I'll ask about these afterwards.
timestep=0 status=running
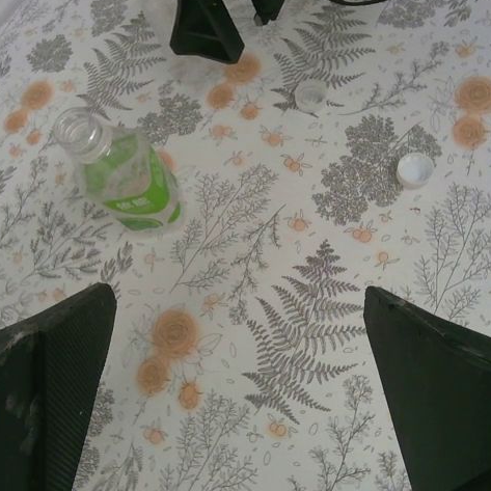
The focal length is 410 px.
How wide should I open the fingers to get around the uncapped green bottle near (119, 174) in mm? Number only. 64
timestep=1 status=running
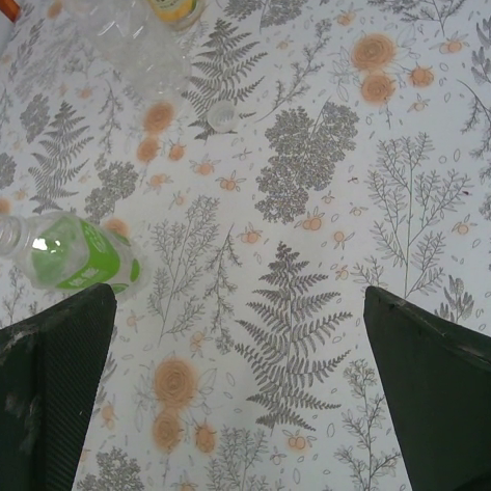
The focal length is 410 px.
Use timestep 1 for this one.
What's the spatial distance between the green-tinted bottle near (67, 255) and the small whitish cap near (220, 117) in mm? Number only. 213
